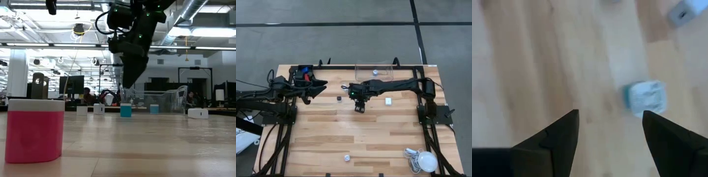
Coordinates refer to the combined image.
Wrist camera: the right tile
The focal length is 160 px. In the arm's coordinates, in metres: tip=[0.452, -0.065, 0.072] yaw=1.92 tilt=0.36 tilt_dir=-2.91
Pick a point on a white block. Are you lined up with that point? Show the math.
White block: at (685, 10)
Going straight down, the gripper lands at: (602, 104)
Gap right in the picture ≈ 0.086 m
Gap up in the picture ≈ 0.102 m
Picture right, in the arm's axes = (cos(yaw), sin(yaw)) = (cos(1.92), sin(1.92)) = (-0.342, 0.940)
Picture up, in the arm's axes = (-sin(yaw), cos(yaw)) = (-0.940, -0.342)
Move = gap right * picture right + gap up * picture up = 0.086 * (-0.342, 0.940) + 0.102 * (-0.940, -0.342) = (-0.125, 0.046) m
Goal = tip + move = (0.452, -0.065) + (-0.125, 0.046) = (0.327, -0.019) m
Distance to move = sqrt((-0.125)^2 + 0.046^2) = 0.133 m
Lined up (within 0.02 m)? 0.133 >= 0.02, so no
